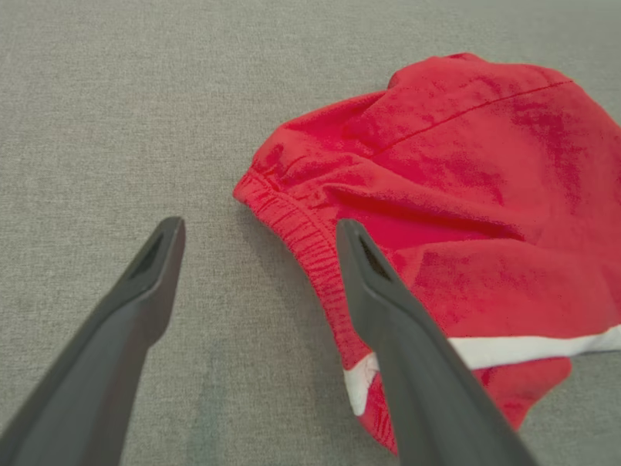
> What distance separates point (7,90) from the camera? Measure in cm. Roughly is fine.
Roughly 23 centimetres from the viewpoint.
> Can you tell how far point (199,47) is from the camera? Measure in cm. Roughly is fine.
It's roughly 28 centimetres from the lens.
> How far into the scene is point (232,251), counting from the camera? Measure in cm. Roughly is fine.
It's about 21 centimetres away.
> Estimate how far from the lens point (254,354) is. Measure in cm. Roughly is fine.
Roughly 19 centimetres from the viewpoint.
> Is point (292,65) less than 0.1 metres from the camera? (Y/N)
N
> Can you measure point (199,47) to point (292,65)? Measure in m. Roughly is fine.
The distance is about 0.08 metres.
